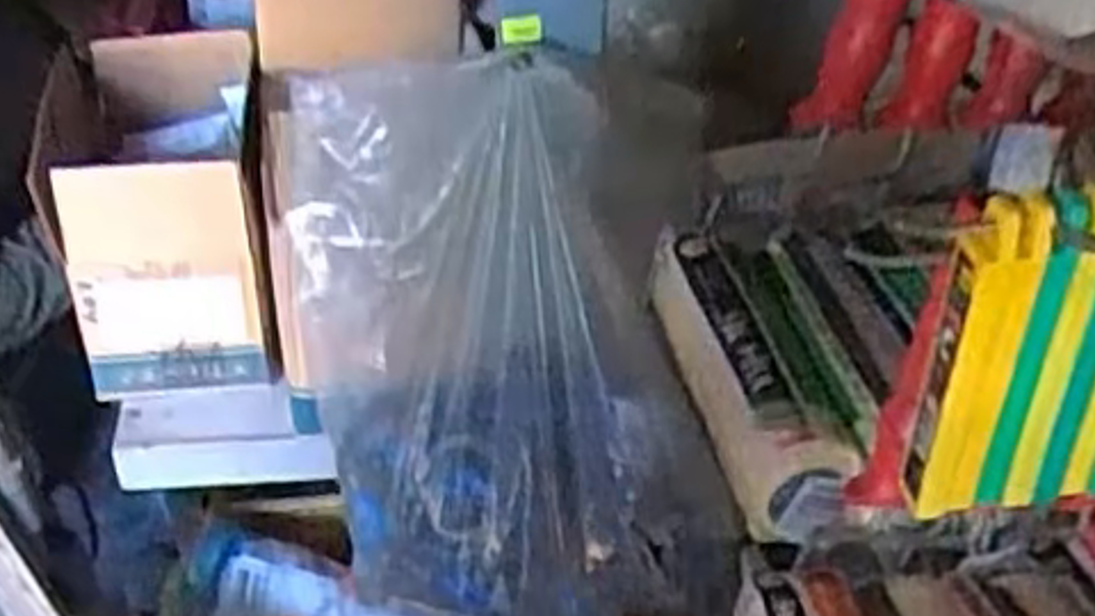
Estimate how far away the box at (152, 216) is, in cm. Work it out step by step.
Endpoints: (137, 39), (162, 390)
True span: about 27.7 cm
Apparent span = sqrt((162 - 137)^2 + (390 - 39)^2) = 352 px
Focal length: about 1360 px
Distance = focal length * true span / apparent span = 1360 * 27.7 / 352 = 107.0 cm
